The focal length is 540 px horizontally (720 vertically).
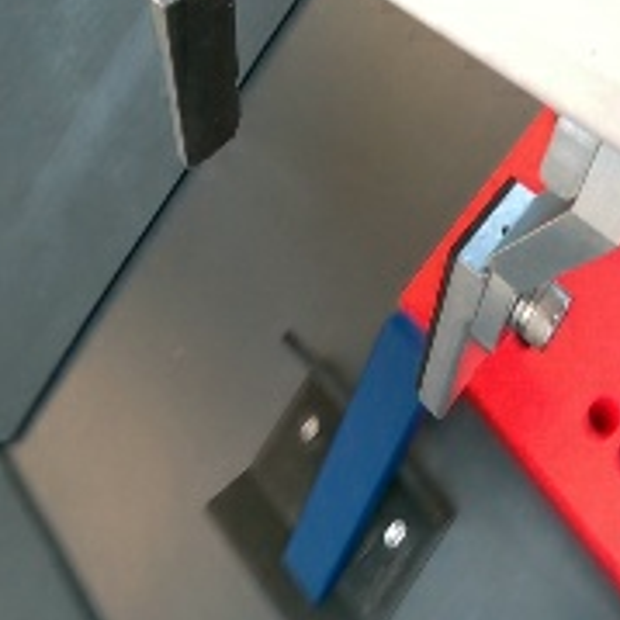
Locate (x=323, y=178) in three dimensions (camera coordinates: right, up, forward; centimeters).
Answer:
(1.0, 7.4, 41.0)

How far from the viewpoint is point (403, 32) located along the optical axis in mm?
414

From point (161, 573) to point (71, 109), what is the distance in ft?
0.887

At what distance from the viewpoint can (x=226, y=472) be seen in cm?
38.7

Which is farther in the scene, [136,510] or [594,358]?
[136,510]

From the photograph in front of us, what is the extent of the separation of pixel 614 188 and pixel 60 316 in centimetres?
42.5

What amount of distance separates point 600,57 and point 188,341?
36.8cm

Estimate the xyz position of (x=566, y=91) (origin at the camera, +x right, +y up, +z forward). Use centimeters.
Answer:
(3.7, 2.4, 8.0)

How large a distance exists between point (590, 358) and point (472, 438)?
8.3cm

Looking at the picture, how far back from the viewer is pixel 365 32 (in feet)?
1.388

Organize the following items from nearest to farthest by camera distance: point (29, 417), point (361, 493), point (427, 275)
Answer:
point (361, 493)
point (427, 275)
point (29, 417)

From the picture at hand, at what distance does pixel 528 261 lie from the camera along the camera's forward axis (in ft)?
0.359

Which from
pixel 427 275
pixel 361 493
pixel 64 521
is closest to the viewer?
pixel 361 493

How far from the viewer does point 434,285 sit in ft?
1.051

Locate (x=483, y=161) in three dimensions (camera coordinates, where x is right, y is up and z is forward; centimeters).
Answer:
(11.8, 7.6, 37.8)

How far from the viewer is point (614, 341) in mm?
289

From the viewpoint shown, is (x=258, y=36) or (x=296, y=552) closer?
(x=296, y=552)

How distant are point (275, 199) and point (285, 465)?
153 mm

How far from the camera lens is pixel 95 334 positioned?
441 millimetres

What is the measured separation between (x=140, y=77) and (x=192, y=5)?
0.995 ft

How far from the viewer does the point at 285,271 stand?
40.4 cm

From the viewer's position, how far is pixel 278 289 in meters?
0.403

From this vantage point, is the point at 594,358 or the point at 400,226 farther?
the point at 400,226
